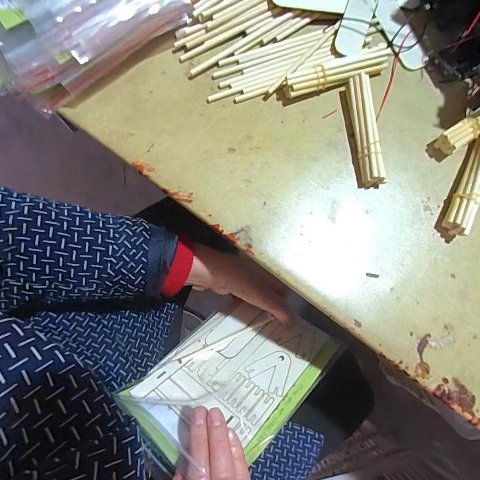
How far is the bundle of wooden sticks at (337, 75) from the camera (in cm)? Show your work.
Edge pixels: (283, 88), (391, 54)
Physical span ≈ 10.6 cm
Span in pixels = √((391 - 283)² + (88 - 54)²) = 113 px
Focal length ≈ 310 px
Depth = focal length × physical span / span in pixels = 310 × 10.6 / 113 = 29.1 cm
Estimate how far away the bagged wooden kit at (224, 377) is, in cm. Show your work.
Edge pixels: (166, 464), (324, 332)
Physical span ≈ 22.5 cm
Span in pixels = √((324 - 166)² + (464 - 332)²) = 206 px
Depth = focal length × physical span / span in pixels = 310 × 22.5 / 206 = 33.9 cm
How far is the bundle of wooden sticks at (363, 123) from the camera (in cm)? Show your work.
Edge pixels: (355, 74), (374, 186)
Physical span ≈ 10.3 cm
Span in pixels = √((374 - 355)² + (186 - 74)²) = 114 px
Depth = focal length × physical span / span in pixels = 310 × 10.3 / 114 = 28.0 cm
